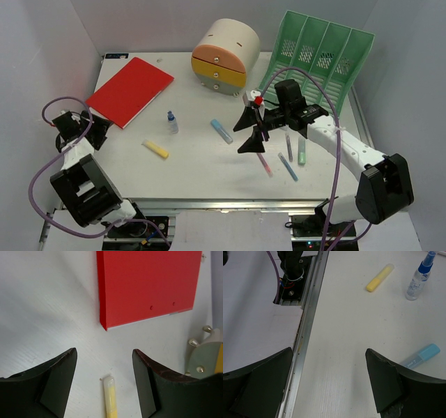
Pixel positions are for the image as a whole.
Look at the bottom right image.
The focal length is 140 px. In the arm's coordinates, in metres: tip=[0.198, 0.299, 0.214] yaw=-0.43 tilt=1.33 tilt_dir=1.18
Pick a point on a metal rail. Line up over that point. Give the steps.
Metal rail: pixel (306, 331)
Spot straight below the gripper: (345, 378)
Gap right in the image ≈ -0.115 m
Gap up in the image ≈ 0.140 m
Image right, in the arm's axes = (cos(yaw), sin(yaw)) = (cos(-0.43), sin(-0.43)) = (0.909, -0.417)
Image up, in the arm's axes = (-sin(yaw), cos(yaw)) = (0.417, 0.909)
Move = gap right * image right + gap up * image up = -0.115 * (0.909, -0.417) + 0.140 * (0.417, 0.909) = (-0.046, 0.175) m
Goal = tip + move = (0.198, 0.299) + (-0.046, 0.175) = (0.152, 0.474) m
Distance to move = sqrt((-0.046)^2 + 0.175^2) = 0.181 m
Lined up before the move (within 0.02 m)? 0.181 >= 0.02, so no
